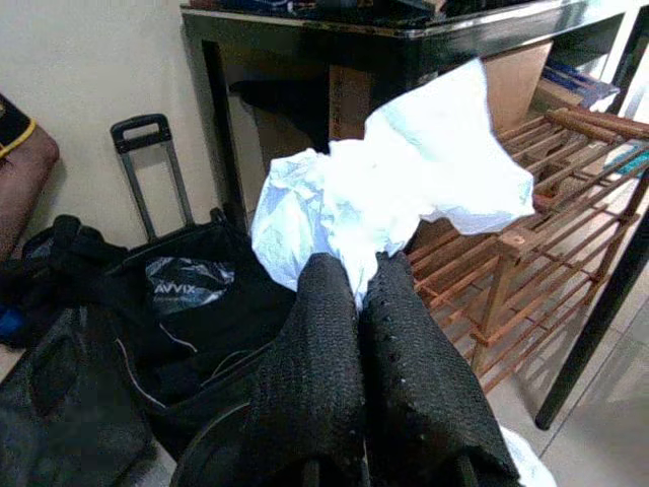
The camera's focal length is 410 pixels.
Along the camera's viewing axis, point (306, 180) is 109 millimeters out.
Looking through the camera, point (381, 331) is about 69 millimeters away.
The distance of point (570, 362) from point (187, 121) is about 1055 millimeters.
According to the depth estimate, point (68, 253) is 854 millimeters from the camera.
